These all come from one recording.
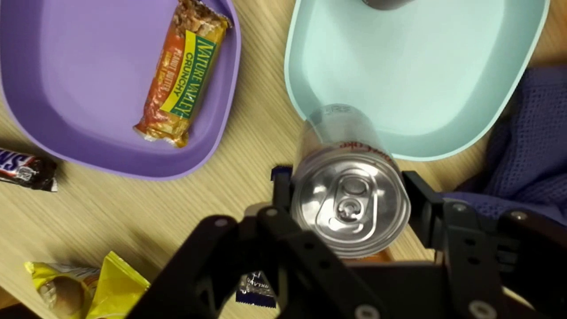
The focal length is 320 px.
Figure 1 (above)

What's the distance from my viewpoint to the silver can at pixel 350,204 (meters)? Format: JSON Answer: {"result_m": 0.148}
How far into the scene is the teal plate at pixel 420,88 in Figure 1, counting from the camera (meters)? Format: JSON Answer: {"result_m": 0.287}
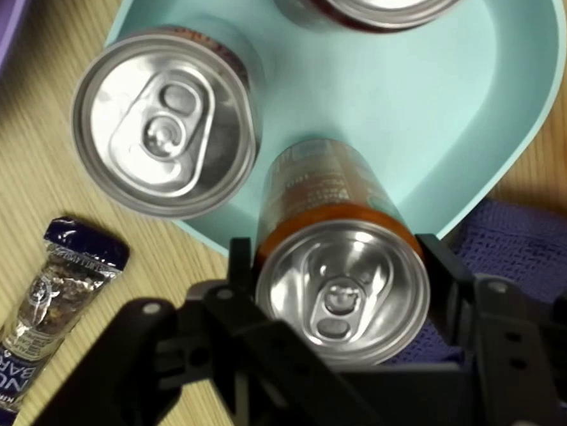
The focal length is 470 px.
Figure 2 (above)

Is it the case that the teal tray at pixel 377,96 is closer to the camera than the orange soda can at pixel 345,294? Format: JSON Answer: {"result": false}
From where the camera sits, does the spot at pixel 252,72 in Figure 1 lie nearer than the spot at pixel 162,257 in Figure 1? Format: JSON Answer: {"result": true}
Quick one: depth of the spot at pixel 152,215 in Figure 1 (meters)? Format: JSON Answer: {"result_m": 0.330}
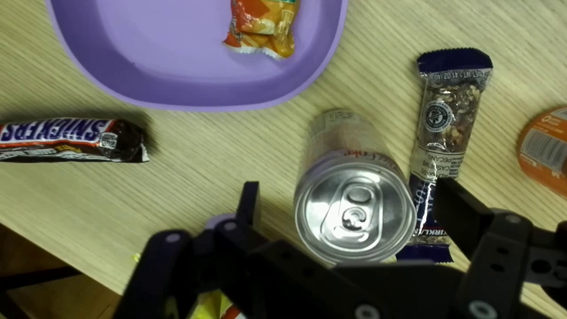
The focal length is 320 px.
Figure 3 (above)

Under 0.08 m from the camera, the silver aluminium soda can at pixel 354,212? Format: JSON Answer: {"result": false}
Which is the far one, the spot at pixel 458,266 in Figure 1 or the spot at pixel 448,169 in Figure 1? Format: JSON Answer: {"result": "spot at pixel 448,169 in Figure 1"}
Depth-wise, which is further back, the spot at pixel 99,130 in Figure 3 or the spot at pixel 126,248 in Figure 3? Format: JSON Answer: {"result": "spot at pixel 126,248 in Figure 3"}
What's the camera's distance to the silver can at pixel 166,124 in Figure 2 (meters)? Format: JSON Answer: {"result_m": 0.132}
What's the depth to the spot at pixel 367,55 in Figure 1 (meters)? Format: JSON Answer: {"result_m": 0.278}
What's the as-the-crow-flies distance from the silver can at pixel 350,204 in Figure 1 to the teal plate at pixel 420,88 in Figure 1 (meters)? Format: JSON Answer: {"result_m": 0.185}
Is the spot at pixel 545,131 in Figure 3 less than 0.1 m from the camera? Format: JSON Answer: {"result": false}
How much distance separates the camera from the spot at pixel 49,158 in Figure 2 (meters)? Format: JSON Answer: {"result_m": 0.240}
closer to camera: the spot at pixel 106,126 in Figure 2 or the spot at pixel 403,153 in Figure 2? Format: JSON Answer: {"result": "spot at pixel 106,126 in Figure 2"}
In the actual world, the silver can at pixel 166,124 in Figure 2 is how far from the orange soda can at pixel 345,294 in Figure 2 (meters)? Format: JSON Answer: {"result_m": 0.073}
